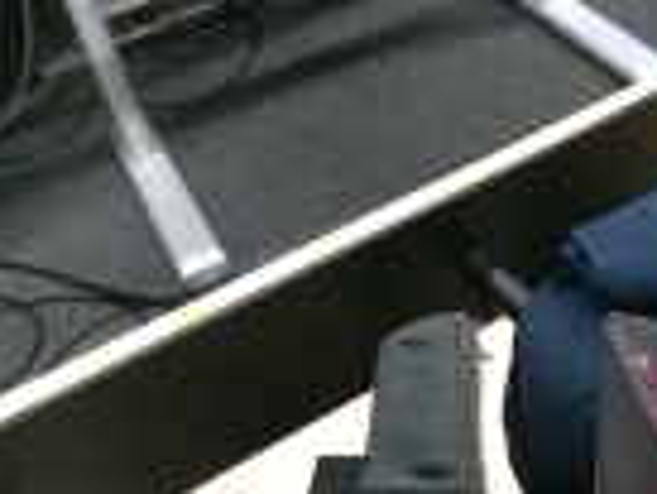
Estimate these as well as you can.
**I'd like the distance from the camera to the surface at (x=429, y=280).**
~13 cm.

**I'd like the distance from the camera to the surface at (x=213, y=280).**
~145 cm.

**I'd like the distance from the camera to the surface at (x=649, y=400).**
~8 cm.

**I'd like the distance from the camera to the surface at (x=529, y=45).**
~175 cm.

